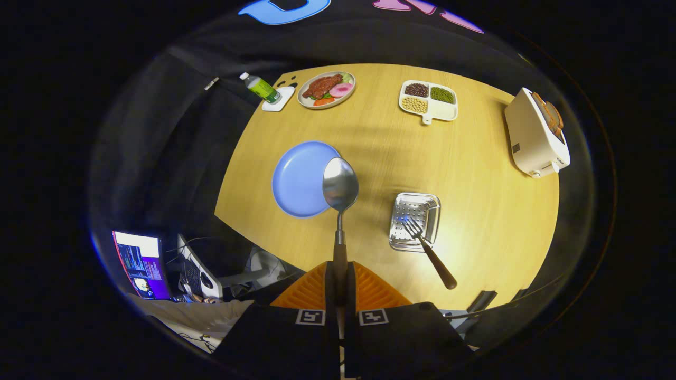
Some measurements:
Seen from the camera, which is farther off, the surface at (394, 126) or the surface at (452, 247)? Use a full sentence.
Given the surface at (394, 126) and the surface at (452, 247), the farther one from the lens is the surface at (394, 126).
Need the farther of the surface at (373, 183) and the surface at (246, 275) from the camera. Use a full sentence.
Checking the surface at (373, 183) against the surface at (246, 275), the farther from the camera turns out to be the surface at (246, 275).
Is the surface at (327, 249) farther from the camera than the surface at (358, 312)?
Yes
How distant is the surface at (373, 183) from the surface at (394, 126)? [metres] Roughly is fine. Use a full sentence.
A straight line from the surface at (394, 126) to the surface at (373, 183) would be 0.17 meters long.
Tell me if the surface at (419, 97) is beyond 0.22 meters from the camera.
Yes
